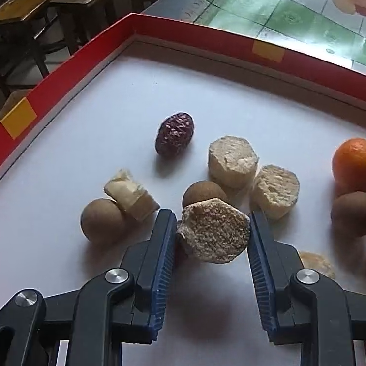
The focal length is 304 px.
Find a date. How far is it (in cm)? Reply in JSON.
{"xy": [175, 134], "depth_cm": 16.9}
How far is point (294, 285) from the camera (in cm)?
7.5
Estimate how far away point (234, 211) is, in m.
0.114
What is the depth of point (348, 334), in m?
0.055
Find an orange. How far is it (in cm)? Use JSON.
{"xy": [356, 163], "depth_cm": 14.5}
